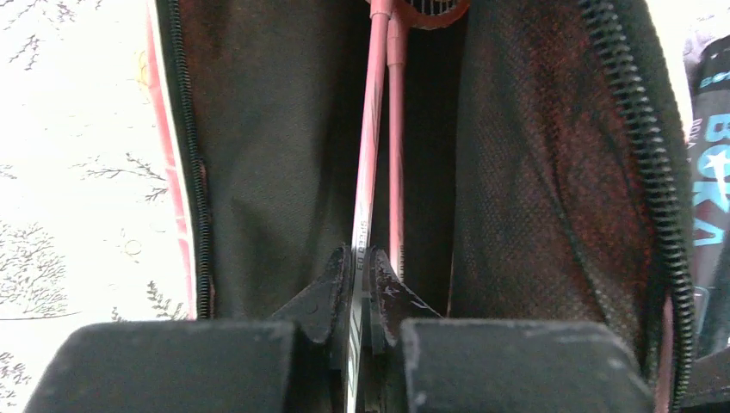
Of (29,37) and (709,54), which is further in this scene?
(709,54)

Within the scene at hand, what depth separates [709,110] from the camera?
0.981 ft

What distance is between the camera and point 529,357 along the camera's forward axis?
3.2 centimetres

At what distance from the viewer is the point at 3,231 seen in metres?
0.166

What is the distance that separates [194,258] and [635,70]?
0.193m

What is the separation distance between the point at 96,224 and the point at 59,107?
0.191ft

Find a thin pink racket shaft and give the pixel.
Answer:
[373,154]

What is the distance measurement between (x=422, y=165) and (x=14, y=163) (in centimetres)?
19.5

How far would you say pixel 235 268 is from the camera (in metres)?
0.194

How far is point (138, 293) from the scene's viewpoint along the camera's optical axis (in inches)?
7.26

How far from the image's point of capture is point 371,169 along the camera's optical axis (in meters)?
0.144

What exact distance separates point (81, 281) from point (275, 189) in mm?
102

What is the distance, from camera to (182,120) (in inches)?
7.19

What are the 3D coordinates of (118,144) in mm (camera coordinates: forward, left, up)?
(182, 123, 33)

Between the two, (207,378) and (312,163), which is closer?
(207,378)

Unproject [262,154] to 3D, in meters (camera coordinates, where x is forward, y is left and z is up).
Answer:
(0.197, 0.055, 0.030)

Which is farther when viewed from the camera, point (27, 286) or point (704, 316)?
point (704, 316)

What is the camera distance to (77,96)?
17.6 centimetres
